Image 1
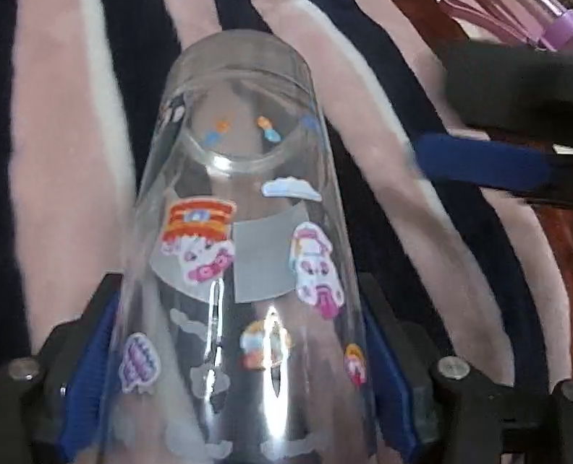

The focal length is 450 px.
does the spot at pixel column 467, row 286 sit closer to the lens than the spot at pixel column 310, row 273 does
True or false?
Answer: False
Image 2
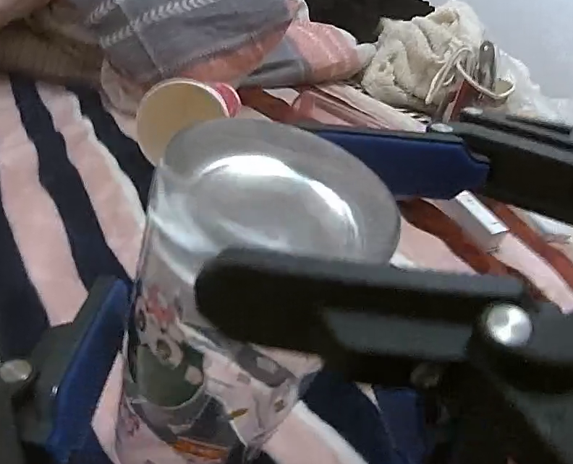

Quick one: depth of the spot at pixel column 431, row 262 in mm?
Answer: Around 356 mm
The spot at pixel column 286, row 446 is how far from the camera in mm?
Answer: Around 200 mm
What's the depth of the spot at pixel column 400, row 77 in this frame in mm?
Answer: Around 795 mm
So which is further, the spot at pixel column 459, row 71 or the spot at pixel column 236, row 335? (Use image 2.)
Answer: The spot at pixel column 459, row 71
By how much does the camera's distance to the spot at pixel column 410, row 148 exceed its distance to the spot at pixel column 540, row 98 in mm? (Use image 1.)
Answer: Around 128 mm
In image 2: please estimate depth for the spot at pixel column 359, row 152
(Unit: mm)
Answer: Around 118 mm
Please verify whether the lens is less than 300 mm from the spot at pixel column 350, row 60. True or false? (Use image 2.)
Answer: False
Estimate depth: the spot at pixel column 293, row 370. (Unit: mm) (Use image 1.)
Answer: Around 78 mm
